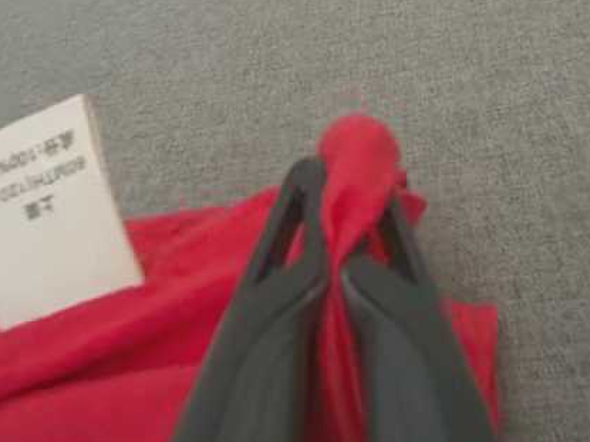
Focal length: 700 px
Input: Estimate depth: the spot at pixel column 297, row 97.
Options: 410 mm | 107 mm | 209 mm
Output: 209 mm
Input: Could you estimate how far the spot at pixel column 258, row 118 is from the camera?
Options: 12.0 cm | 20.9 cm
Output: 20.9 cm
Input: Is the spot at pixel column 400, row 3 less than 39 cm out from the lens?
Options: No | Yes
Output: Yes
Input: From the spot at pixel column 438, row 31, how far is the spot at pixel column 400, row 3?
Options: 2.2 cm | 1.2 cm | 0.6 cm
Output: 2.2 cm
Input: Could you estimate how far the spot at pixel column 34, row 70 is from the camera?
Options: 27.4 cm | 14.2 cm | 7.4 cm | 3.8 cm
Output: 27.4 cm
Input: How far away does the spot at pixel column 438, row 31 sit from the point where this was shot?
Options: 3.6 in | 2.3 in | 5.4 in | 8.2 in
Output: 8.2 in
